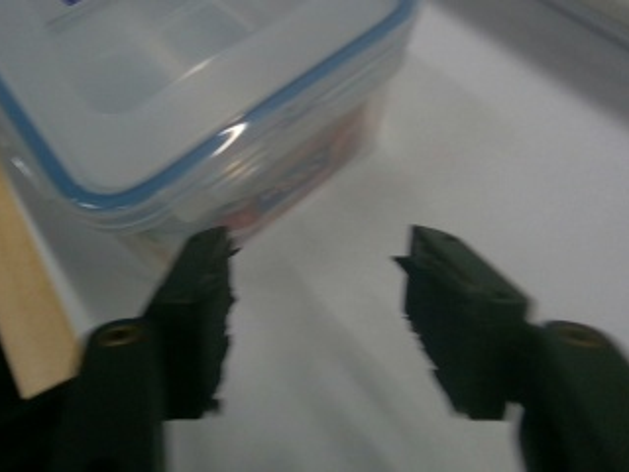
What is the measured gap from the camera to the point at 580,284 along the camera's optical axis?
15.9 centimetres

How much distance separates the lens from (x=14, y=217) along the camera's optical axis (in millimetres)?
177

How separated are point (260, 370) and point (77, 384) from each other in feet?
0.318

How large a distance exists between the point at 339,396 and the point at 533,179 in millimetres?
116

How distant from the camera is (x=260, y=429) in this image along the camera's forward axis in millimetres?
140

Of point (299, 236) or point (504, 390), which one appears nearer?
point (504, 390)

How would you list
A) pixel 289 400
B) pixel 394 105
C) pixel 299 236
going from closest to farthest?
pixel 289 400, pixel 299 236, pixel 394 105

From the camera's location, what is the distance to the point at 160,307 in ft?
0.226

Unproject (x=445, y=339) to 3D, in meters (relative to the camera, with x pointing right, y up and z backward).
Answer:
(0.025, -0.020, -0.083)

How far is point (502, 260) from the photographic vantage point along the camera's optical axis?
0.163m

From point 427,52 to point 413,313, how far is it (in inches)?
6.33

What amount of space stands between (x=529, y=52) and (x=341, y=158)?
0.362 ft

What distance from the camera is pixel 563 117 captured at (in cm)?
19.2

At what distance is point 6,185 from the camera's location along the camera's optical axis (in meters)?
0.184

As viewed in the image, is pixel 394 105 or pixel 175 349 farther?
pixel 394 105

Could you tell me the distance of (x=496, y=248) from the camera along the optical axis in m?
0.166

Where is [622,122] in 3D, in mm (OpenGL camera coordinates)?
(129, 48, -190)

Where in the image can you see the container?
[162, 89]
